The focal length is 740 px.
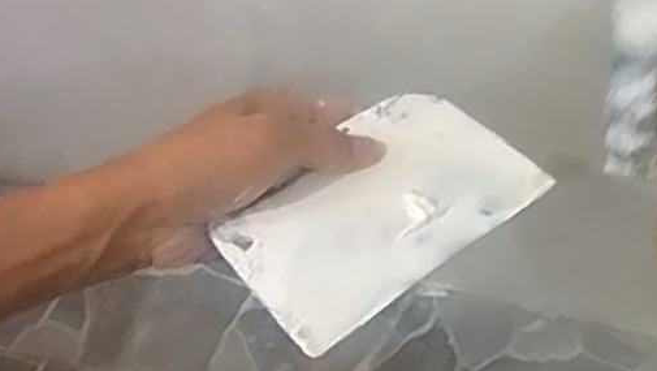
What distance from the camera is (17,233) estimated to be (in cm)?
31.5

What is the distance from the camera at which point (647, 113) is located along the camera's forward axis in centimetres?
37.0

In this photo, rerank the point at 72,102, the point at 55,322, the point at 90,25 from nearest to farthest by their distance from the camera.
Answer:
the point at 90,25, the point at 72,102, the point at 55,322

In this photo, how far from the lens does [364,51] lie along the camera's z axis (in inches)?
17.96

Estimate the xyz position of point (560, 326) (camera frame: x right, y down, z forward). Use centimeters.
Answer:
(24.0, 14.6, 77.1)

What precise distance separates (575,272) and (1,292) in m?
0.609

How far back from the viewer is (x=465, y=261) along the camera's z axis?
79.3 centimetres

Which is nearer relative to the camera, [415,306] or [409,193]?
[409,193]

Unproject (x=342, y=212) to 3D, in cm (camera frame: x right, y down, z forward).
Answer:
(0.7, 1.3, 34.0)

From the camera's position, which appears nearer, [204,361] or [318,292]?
[318,292]

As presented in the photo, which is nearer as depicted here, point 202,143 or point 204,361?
point 202,143

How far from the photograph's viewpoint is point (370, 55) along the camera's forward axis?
0.459m

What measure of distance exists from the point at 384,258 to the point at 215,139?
0.297ft

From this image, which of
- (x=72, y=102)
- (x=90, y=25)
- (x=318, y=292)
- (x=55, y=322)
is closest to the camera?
(x=318, y=292)

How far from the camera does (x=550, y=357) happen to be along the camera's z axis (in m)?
0.763

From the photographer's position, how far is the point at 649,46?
14.59 inches

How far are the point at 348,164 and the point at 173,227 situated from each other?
8.8 centimetres

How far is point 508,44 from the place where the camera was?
0.431m

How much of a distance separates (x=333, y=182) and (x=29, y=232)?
0.455 feet

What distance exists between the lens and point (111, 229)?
0.325m

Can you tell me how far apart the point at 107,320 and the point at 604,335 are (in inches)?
19.93

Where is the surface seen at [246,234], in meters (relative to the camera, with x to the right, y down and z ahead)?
(-0.037, 0.022, 0.333)

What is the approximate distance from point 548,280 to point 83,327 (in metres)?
0.480
